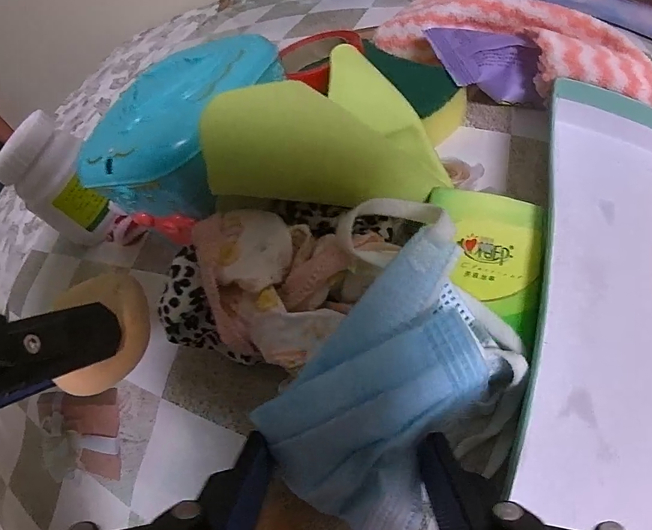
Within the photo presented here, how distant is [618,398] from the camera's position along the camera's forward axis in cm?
10.1

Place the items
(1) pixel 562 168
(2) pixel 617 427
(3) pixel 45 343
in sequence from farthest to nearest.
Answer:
(1) pixel 562 168
(2) pixel 617 427
(3) pixel 45 343

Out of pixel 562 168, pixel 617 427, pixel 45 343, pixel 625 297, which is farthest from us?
pixel 562 168

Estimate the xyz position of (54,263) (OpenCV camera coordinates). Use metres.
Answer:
(-0.224, -0.015, 0.247)

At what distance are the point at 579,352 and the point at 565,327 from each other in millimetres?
11

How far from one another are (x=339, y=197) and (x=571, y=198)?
0.368 ft

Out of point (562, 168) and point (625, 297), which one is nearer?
point (625, 297)

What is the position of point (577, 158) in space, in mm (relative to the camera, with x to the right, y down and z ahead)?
(127, -63, 155)

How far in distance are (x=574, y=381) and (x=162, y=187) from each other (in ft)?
0.536

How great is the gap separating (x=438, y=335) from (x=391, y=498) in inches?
2.04

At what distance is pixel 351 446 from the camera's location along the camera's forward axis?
0.307 ft

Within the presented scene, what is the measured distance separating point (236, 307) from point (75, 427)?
6.00 inches

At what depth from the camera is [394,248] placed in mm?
131

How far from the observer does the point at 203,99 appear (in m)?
0.111

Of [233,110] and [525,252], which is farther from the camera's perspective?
[525,252]

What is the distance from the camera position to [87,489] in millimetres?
145

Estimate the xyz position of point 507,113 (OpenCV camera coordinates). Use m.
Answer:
(0.102, -0.094, 0.185)

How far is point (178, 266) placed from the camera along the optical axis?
0.427 ft

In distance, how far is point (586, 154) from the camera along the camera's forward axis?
0.154 metres

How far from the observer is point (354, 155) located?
0.387 ft

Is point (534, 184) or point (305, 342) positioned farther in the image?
point (534, 184)

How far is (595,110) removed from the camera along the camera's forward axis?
0.490ft

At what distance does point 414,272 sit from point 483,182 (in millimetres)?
96
